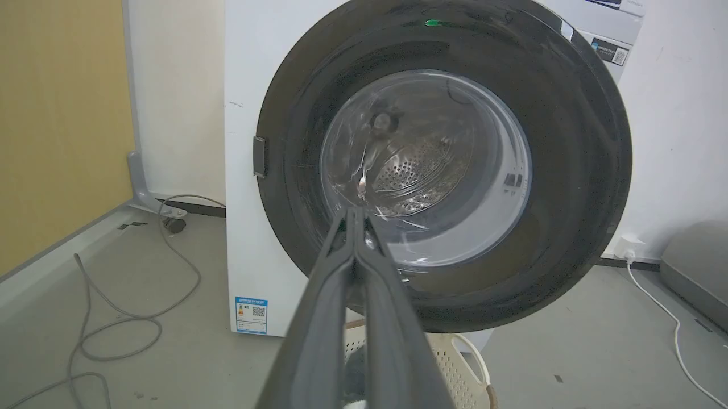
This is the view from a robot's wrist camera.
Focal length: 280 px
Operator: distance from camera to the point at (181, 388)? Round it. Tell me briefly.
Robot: 54 cm from the camera.
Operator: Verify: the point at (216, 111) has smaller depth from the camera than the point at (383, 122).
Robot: No.
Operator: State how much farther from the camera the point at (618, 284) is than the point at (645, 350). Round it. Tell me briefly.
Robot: Around 30 cm deeper.
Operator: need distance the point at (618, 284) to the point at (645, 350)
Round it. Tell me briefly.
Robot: 37 cm or so.
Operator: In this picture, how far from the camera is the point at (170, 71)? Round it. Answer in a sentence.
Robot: It's 89 cm away.
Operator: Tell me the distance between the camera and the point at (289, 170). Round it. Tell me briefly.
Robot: About 45 cm.
